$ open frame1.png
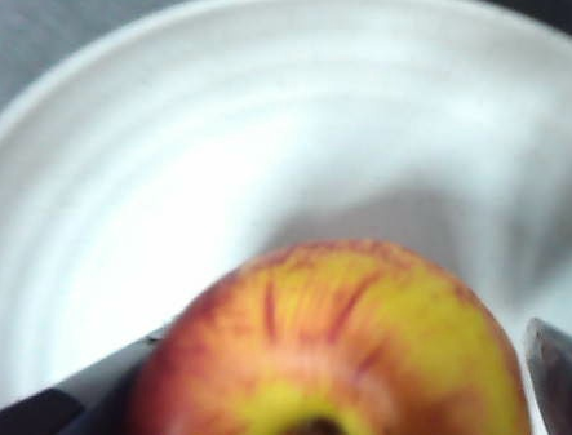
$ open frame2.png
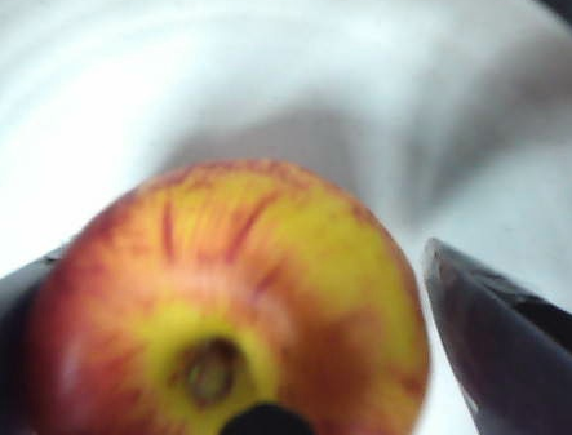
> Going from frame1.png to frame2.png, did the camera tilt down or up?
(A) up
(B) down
(B)
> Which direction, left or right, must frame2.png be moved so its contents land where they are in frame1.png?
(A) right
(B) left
(A)
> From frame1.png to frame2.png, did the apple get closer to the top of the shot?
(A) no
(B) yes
(B)
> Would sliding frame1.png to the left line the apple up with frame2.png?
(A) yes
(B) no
(A)
